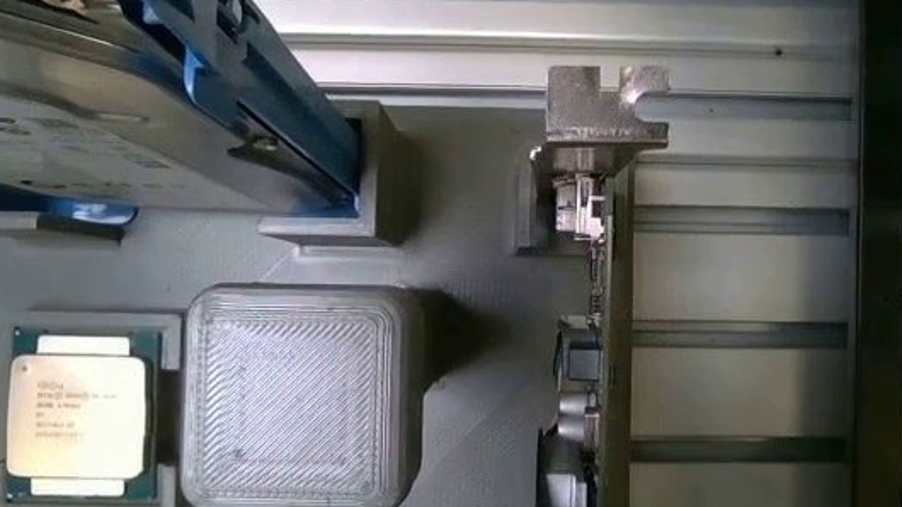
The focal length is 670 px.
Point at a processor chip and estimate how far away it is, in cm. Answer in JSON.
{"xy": [77, 407], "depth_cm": 20.1}
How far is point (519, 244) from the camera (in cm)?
18.6
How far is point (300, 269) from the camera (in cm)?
22.0
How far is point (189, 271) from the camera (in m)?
0.22
